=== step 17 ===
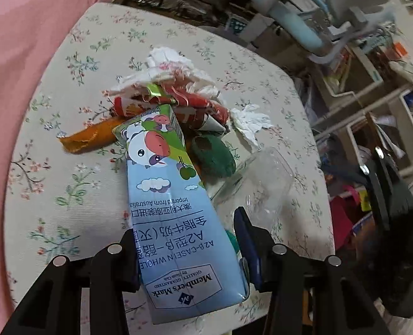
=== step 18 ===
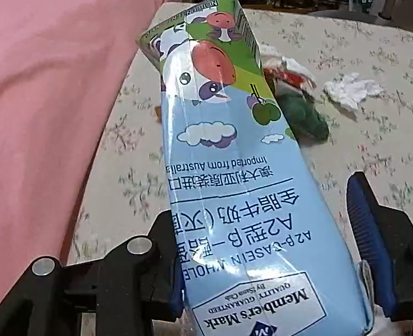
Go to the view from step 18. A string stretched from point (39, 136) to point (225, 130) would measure 24 centimeters.
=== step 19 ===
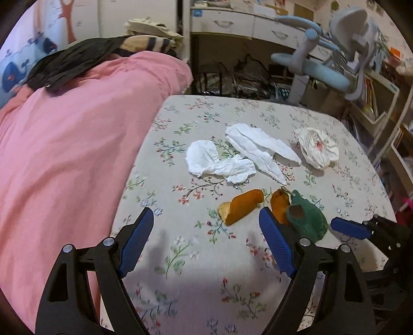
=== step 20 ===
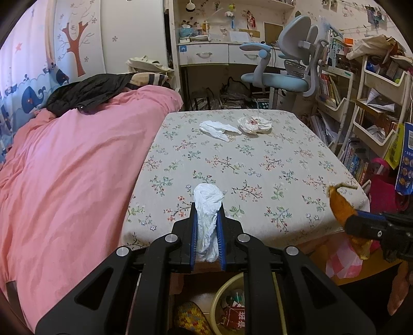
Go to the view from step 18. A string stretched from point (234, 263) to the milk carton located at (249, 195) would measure 2 centimeters.
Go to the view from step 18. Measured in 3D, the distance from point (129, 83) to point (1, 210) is 22 centimeters.
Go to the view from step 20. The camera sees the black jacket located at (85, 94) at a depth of 65 centimeters.
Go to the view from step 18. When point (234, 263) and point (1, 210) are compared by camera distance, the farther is point (1, 210).
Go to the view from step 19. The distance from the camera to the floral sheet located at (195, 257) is 13 centimeters.
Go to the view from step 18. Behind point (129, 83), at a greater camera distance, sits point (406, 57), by 8 centimeters.
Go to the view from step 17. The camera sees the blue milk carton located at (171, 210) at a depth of 10 centimeters.
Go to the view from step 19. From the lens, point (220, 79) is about 120 centimeters away.
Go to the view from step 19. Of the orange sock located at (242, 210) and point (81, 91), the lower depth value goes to the orange sock located at (242, 210).
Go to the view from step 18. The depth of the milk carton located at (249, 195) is 10 centimeters.
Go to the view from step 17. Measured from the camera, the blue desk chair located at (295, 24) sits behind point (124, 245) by 39 centimeters.
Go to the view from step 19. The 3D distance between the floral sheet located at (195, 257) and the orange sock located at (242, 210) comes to 6 centimeters.
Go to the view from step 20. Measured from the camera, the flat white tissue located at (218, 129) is 46 centimeters away.
